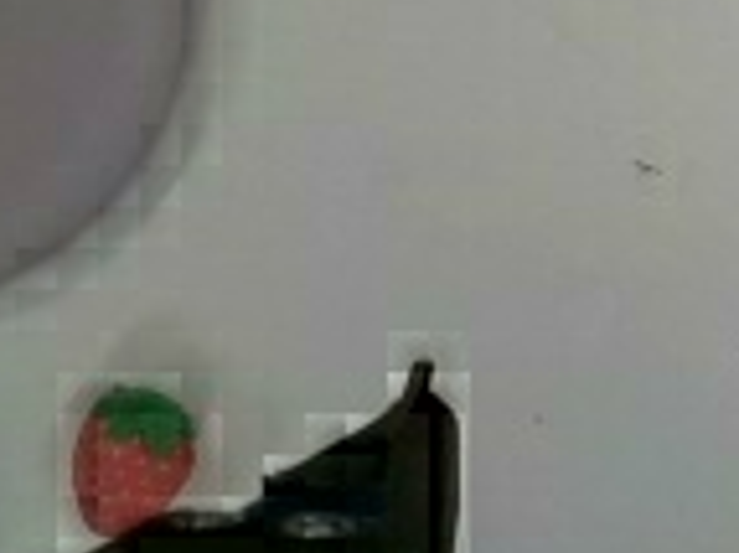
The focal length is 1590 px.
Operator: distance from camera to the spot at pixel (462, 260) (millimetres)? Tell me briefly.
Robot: The estimated depth of the spot at pixel (462, 260) from the camera is 603 millimetres.
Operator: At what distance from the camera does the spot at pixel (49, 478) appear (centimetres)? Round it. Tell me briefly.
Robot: The estimated depth of the spot at pixel (49, 478) from the camera is 62 centimetres.
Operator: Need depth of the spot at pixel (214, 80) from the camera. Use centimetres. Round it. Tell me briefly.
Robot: The spot at pixel (214, 80) lies at roughly 60 centimetres from the camera.
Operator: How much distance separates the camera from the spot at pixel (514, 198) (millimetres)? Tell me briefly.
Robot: Measured from the camera, the spot at pixel (514, 198) is 602 millimetres away.
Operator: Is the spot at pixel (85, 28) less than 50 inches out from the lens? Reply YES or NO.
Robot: YES
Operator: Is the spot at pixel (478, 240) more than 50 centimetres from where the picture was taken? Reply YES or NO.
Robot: YES
